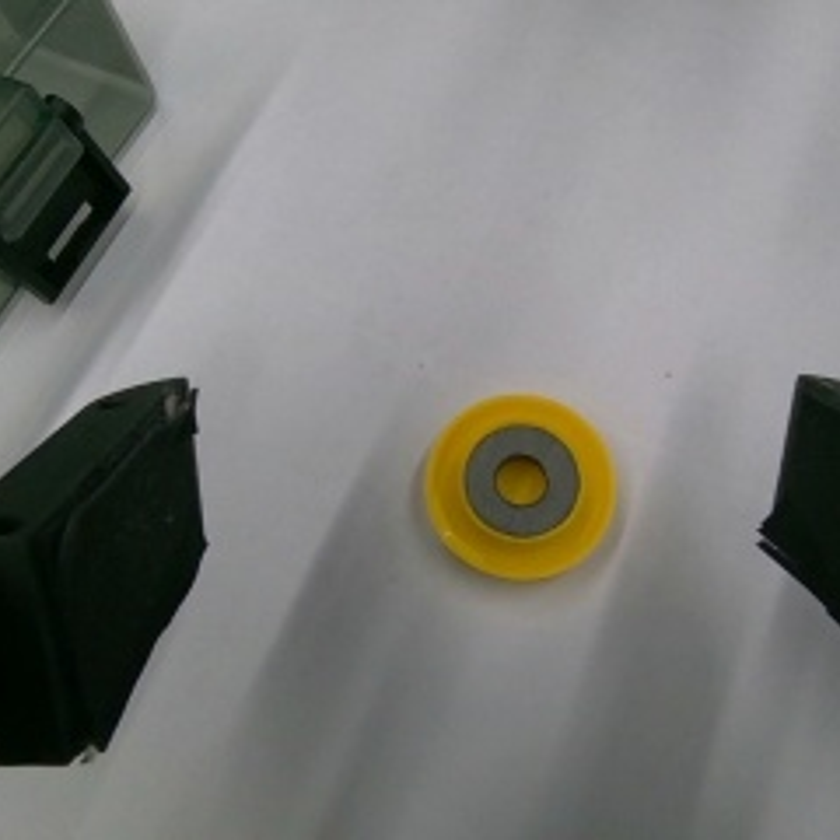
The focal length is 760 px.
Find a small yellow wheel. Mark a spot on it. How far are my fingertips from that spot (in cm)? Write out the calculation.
Where the fingertips would meet: pixel (508, 433), depth ≈ 11.2 cm
Small yellow wheel: pixel (519, 481), depth ≈ 11.9 cm
Forward = object depth - fingertip depth = 11.9 - 11.2 = 0.7 cm
Right of the fingertips ≈ 0.2 cm
Down from the fingertips ≈ 0.8 cm
Total distance = √(forward² + right² + down²) = √(0.7² + 0.2² + 0.8²) = 1.1 cm
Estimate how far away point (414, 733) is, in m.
0.113
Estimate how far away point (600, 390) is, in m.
0.130
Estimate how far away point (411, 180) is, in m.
0.147
